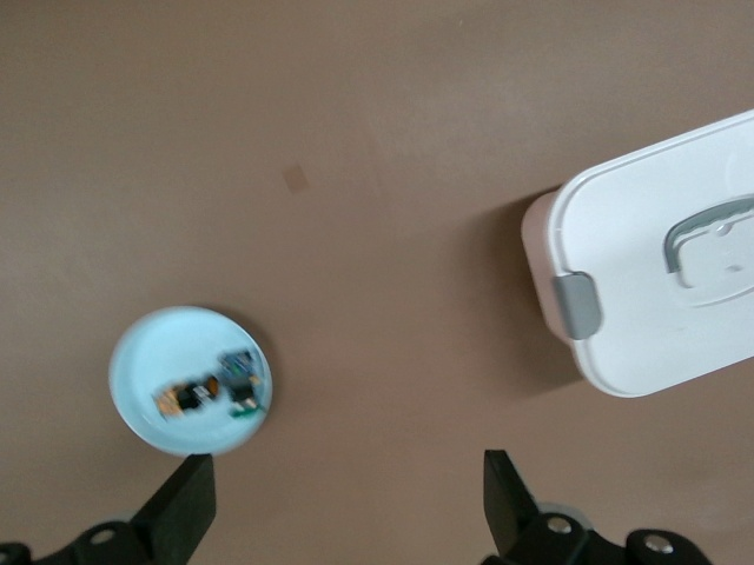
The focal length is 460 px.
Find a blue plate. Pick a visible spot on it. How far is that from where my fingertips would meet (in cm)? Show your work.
Where the fingertips would meet: pixel (352, 460), depth ≈ 16.4 cm
Blue plate: pixel (173, 346), depth ≈ 55.1 cm
Ahead = object depth − fingertip depth = 55.1 − 16.4 = 38.7 cm
Right of the fingertips ≈ -24.0 cm
Down from the fingertips ≈ 1.0 cm
Distance = √(ahead² + right² + down²) = √(38.7² + (-24.0)² + 1.0²) = 45.5 cm
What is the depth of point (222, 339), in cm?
55.4
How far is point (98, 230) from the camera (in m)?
0.523
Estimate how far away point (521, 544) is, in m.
0.099
